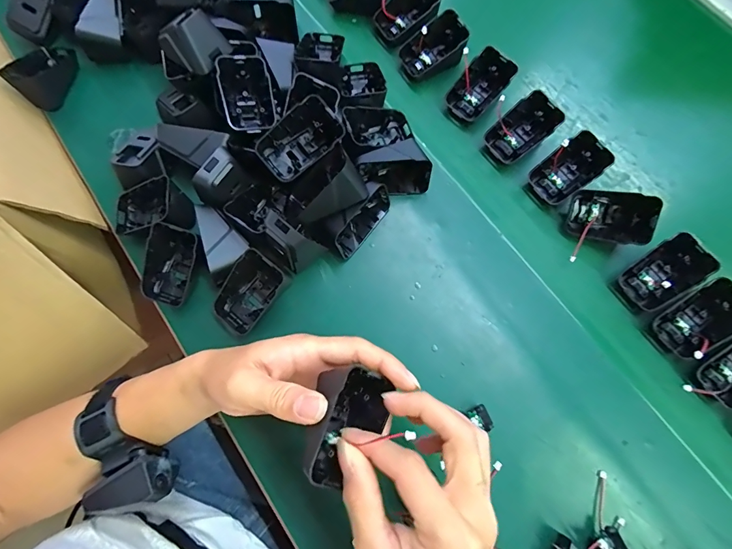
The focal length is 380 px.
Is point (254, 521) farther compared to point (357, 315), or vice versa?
point (254, 521)

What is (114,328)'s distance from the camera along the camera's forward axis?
0.382 m

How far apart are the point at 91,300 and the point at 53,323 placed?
34 millimetres

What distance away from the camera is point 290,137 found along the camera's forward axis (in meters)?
0.337

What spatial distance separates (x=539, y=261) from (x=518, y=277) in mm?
37

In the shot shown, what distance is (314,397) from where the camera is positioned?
8.94 inches

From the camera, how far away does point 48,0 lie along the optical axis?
402 millimetres

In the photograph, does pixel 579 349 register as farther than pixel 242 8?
No

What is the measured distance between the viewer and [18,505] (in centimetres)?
29.4

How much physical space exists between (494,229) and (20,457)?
44.1cm

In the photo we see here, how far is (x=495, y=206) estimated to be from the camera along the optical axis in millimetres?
385

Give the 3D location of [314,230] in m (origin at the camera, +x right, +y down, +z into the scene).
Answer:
(-0.046, -0.039, 0.338)

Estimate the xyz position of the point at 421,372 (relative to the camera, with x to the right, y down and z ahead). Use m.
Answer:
(0.048, 0.085, 0.332)

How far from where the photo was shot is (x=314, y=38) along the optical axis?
40.7 cm

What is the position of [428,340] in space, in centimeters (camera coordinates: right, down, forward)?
(5.6, 5.8, 34.0)

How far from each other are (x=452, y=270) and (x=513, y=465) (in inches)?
6.64

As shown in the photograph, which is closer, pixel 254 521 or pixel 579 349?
pixel 579 349

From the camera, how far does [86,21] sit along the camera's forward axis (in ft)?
1.250

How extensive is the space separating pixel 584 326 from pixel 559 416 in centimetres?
8.6

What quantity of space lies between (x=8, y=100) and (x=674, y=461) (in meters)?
0.703

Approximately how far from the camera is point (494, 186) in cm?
39.3
